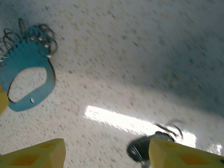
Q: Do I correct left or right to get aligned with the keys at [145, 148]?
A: The keys at [145, 148]? right.
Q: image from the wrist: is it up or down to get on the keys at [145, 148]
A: Down, in the image.
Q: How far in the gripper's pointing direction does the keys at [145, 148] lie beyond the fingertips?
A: The keys at [145, 148]: 0.032 m.
